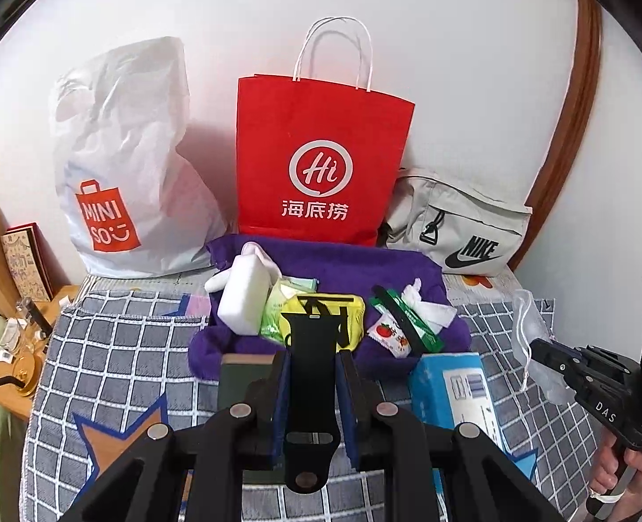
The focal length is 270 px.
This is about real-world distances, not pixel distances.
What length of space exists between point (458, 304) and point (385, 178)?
0.251 metres

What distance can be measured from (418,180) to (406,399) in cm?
33.0

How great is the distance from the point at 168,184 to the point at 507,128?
25.71 inches

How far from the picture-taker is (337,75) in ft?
1.221

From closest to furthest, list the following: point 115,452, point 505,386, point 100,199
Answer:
point 115,452 → point 100,199 → point 505,386

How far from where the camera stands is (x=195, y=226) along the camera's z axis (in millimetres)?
339

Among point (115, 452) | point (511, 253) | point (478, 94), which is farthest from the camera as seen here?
point (511, 253)

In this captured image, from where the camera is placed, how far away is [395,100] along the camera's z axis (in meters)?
0.303

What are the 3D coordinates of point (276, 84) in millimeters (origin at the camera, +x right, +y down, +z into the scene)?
(-50, -214, 274)

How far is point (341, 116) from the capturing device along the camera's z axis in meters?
0.310

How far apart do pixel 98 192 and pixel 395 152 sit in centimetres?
38.2

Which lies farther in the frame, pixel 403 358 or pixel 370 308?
pixel 370 308

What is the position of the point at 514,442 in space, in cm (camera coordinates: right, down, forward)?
(27.4, 23.8, 23.8)

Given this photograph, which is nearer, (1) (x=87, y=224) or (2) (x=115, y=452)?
(2) (x=115, y=452)

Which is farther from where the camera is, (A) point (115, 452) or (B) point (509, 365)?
(B) point (509, 365)

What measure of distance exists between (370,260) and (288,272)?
5.33 inches

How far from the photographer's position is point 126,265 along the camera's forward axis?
1.041 feet

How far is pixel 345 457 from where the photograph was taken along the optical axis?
0.742ft

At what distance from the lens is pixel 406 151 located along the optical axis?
0.480 meters

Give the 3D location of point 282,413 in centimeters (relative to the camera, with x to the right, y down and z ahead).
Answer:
(-1.3, 5.0, 8.0)

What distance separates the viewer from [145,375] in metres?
0.248

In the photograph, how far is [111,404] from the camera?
206mm

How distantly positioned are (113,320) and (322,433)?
0.333 meters
